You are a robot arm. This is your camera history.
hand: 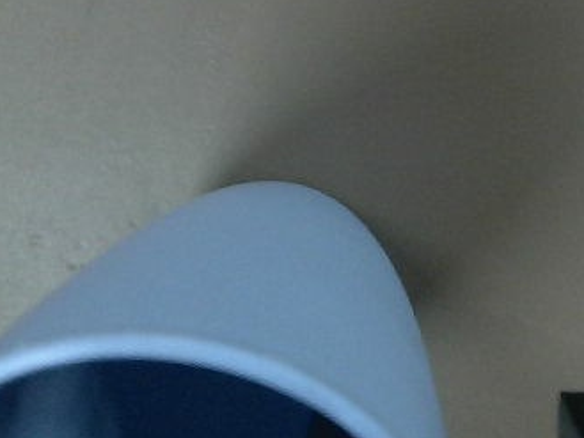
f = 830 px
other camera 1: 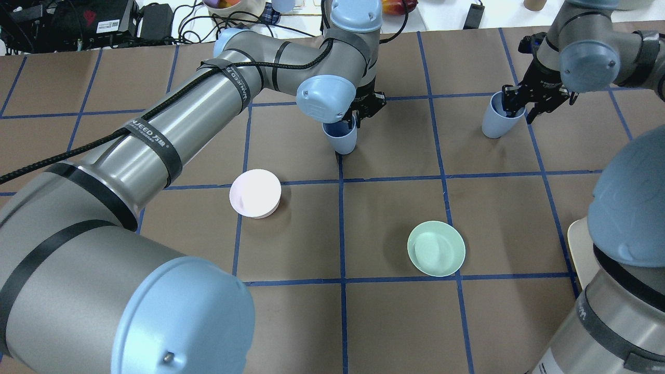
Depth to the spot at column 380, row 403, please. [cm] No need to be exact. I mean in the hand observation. 10 cm
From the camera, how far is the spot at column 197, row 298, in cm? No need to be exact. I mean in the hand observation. 11 cm
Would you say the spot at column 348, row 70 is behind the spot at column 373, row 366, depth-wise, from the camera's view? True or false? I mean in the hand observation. true
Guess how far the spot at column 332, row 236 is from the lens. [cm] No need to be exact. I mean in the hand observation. 16 cm
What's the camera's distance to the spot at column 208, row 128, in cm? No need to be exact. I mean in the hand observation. 20 cm
